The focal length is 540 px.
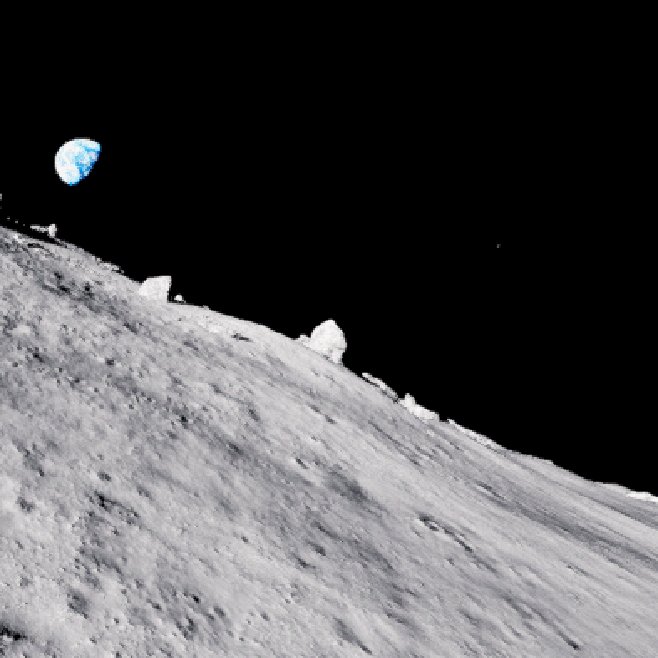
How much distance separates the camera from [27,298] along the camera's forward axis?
24.9m

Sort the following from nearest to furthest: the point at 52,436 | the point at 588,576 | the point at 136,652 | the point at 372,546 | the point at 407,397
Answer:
the point at 136,652
the point at 52,436
the point at 372,546
the point at 588,576
the point at 407,397

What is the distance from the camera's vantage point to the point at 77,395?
15.5m

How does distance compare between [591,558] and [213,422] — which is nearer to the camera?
[213,422]

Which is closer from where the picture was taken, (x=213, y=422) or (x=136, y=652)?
(x=136, y=652)

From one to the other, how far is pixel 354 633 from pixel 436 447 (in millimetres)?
23993

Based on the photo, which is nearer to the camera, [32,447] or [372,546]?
[32,447]

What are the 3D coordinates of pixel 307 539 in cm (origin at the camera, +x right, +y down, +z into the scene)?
(-50, 499, 1208)

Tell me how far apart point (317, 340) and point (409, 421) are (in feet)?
37.3

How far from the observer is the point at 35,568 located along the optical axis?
7538 millimetres

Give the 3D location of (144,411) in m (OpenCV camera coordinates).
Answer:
(-5.78, 2.67, 16.51)

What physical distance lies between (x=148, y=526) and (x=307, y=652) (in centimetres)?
390

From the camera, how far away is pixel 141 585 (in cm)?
813

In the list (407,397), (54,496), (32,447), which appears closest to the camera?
(54,496)

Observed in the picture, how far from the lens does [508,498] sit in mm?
26522

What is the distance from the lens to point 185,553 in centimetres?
954

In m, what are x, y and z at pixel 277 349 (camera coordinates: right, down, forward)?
(-3.85, 1.74, 39.68)

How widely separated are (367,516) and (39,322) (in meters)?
15.5

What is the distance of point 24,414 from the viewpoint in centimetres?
1273

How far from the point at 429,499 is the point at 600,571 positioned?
22.1 feet

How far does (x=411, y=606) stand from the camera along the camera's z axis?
35.5ft

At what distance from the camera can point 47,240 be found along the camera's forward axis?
49470 millimetres

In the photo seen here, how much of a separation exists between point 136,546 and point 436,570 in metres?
7.80
